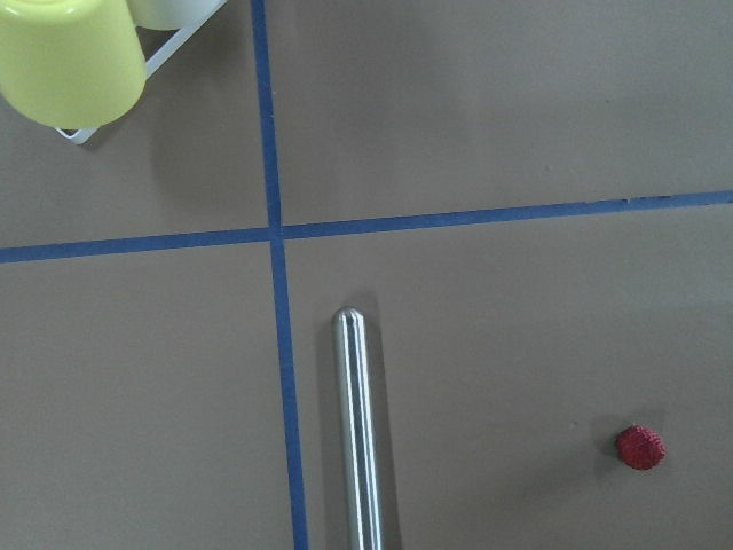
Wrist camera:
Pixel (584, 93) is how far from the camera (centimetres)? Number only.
40.6
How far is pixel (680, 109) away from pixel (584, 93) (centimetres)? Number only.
8.0
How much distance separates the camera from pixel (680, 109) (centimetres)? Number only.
41.4
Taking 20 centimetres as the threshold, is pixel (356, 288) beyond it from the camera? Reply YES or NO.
YES
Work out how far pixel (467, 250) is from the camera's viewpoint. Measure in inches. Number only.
15.4
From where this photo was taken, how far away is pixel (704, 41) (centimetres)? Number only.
42.0
